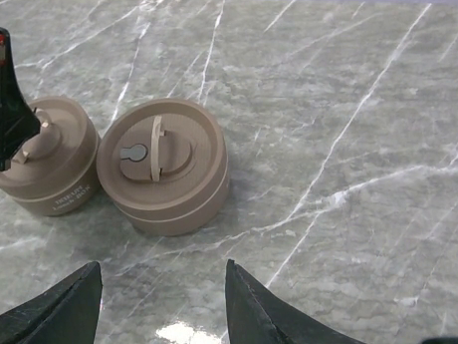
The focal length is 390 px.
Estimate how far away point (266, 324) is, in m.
0.09
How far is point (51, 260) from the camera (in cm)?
39.7
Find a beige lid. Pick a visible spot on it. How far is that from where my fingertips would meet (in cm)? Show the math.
Where the fingertips would meet: pixel (160, 272), depth ≈ 14.9 cm
Beige lid: pixel (161, 159), depth ≈ 33.9 cm
Ahead = object depth − fingertip depth = 33.9 − 14.9 = 19.0 cm
Right of the fingertips ≈ -0.6 cm
Down from the fingertips ≈ -7.5 cm
Straight-line distance = √(ahead² + right² + down²) = √(19.0² + (-0.6)² + (-7.5)²) = 20.4 cm
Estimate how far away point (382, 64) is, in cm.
41.1
